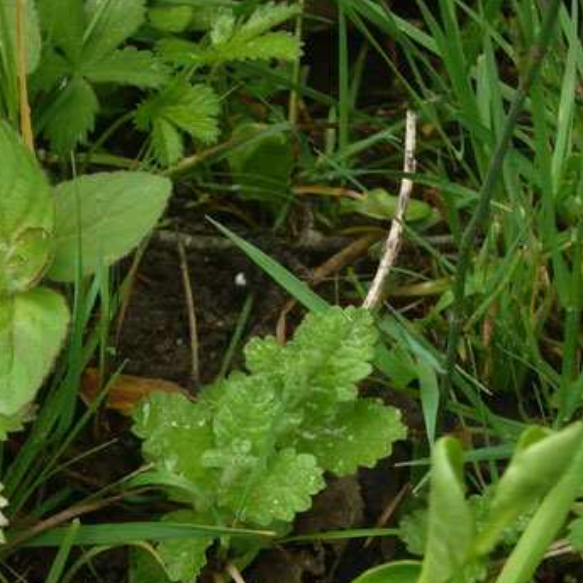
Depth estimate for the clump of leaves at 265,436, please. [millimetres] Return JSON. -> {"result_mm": 425}
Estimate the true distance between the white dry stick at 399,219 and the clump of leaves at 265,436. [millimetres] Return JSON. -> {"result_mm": 92}
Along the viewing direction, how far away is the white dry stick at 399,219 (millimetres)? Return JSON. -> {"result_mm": 468}
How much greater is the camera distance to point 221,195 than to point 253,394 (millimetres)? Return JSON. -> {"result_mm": 90}
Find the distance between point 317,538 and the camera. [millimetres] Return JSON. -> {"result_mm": 438}
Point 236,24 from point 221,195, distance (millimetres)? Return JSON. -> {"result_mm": 56}
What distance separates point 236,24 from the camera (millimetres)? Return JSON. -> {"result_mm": 497}
